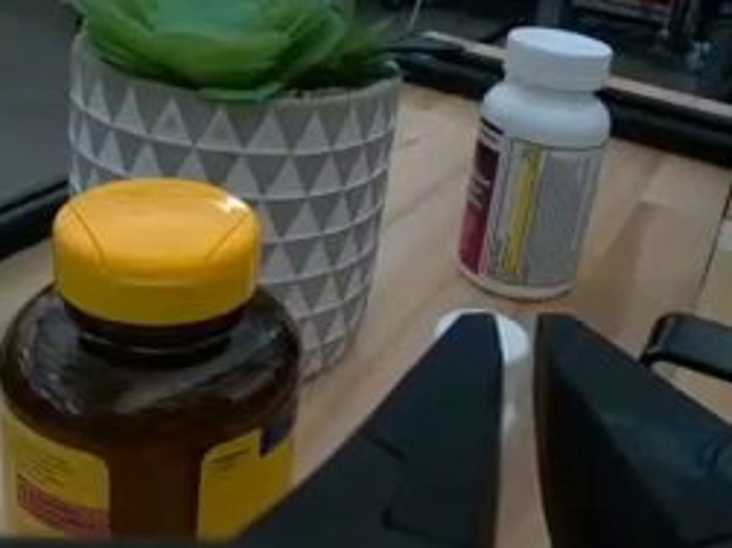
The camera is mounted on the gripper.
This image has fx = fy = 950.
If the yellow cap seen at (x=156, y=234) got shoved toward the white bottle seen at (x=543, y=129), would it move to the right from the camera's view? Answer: yes
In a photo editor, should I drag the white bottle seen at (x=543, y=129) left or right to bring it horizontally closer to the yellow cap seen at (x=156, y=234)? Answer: left
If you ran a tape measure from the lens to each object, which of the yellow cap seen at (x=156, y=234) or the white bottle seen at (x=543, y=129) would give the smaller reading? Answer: the yellow cap
